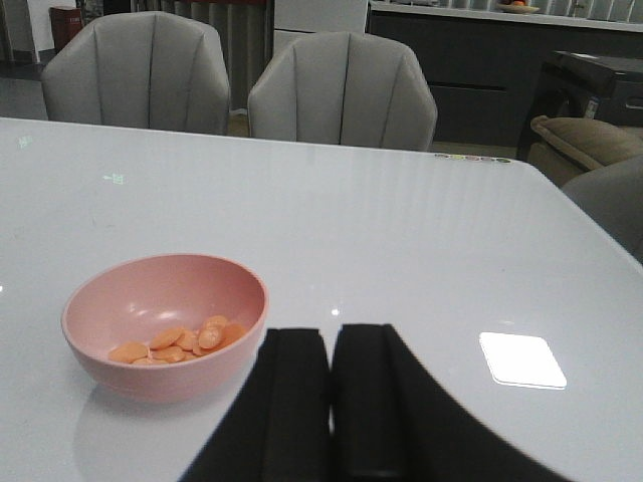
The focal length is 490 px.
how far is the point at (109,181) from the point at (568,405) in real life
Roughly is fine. 60 cm
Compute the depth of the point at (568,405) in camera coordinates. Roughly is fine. 36 cm
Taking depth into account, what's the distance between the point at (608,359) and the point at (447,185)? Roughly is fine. 38 cm
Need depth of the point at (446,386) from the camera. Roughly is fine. 37 cm
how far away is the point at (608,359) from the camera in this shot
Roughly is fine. 41 cm
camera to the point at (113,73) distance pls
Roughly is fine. 129 cm
